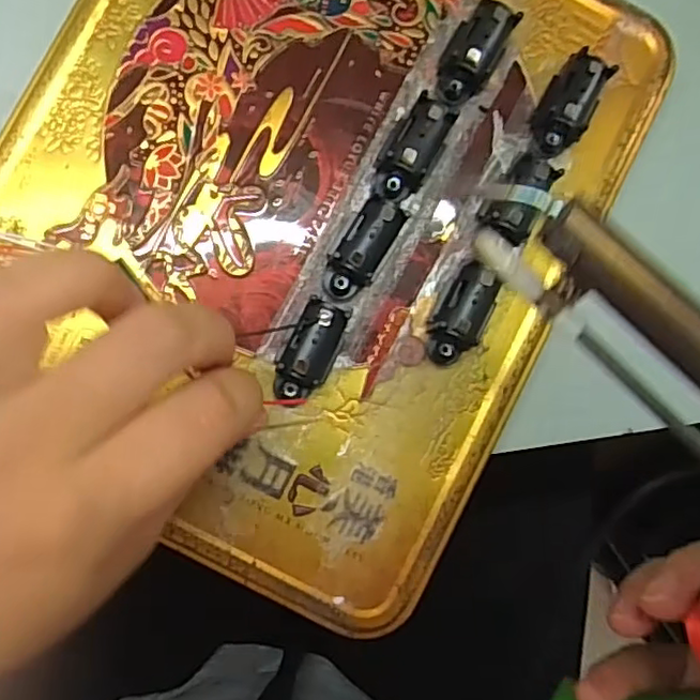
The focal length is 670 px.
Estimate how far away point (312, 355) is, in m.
0.208
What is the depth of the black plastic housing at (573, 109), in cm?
22.4
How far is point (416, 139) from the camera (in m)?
0.210
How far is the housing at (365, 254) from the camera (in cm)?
21.6
